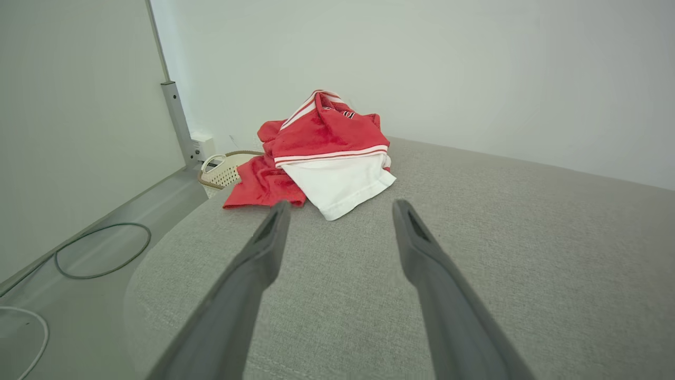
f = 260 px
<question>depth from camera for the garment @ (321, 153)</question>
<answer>37.0 cm</answer>
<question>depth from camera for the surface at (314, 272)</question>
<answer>25.4 cm</answer>
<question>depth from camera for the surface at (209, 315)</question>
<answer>6.1 cm</answer>
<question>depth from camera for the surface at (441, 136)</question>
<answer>65.9 cm</answer>
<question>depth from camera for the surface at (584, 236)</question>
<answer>27.5 cm</answer>
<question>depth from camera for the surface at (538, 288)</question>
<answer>22.7 cm</answer>
